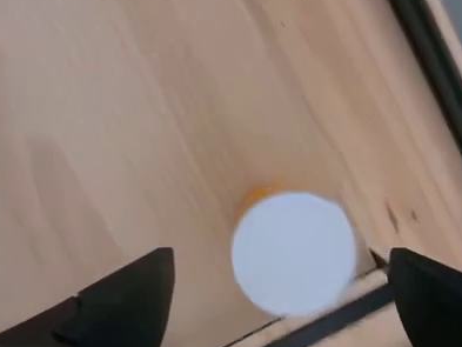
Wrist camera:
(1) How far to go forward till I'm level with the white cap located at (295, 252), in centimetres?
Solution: 3
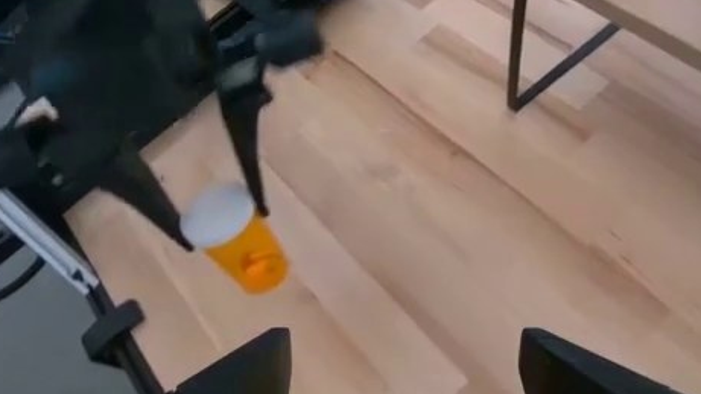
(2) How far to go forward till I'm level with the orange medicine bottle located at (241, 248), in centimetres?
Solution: 19
